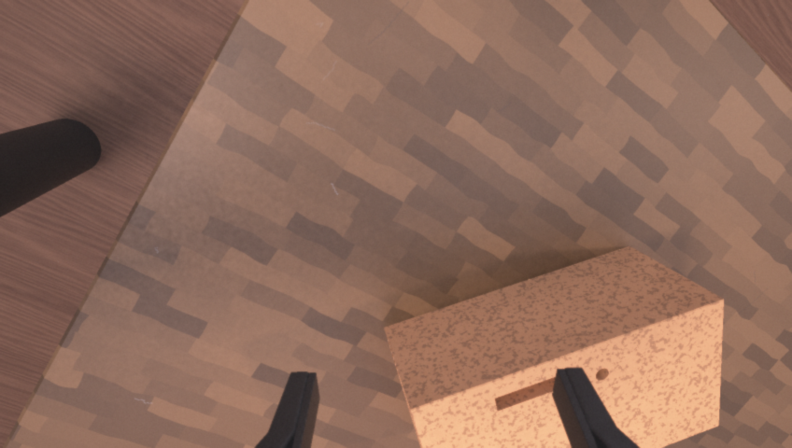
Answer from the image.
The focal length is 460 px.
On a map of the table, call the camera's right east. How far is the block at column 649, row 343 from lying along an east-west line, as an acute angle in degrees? 14
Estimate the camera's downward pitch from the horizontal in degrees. 67
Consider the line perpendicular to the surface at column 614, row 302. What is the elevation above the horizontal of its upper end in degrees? 0
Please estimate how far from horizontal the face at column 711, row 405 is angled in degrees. 0
